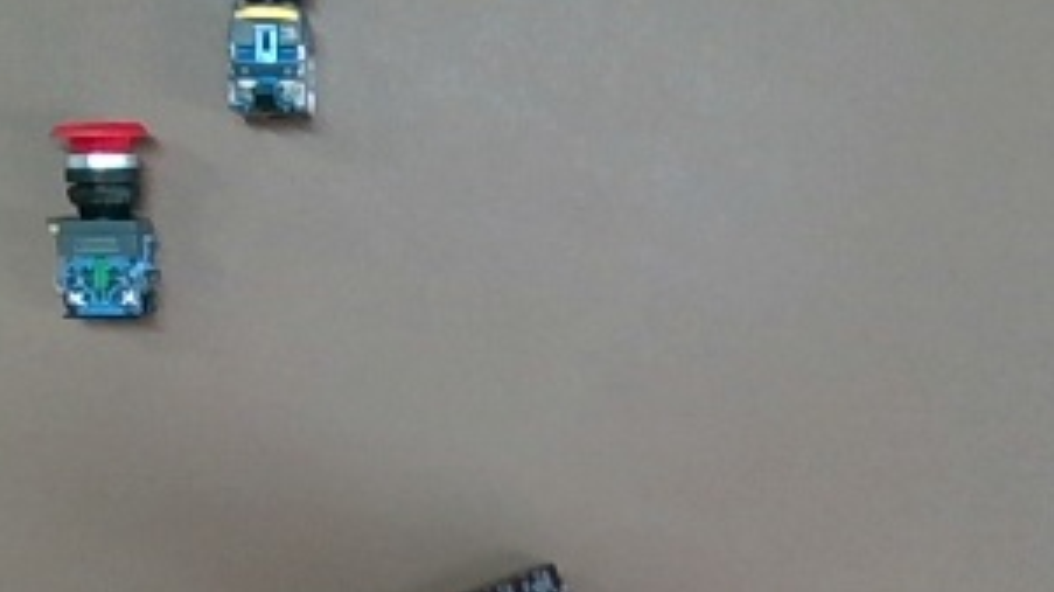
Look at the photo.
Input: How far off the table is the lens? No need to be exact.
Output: 579 mm
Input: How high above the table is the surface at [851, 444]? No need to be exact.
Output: 0 mm
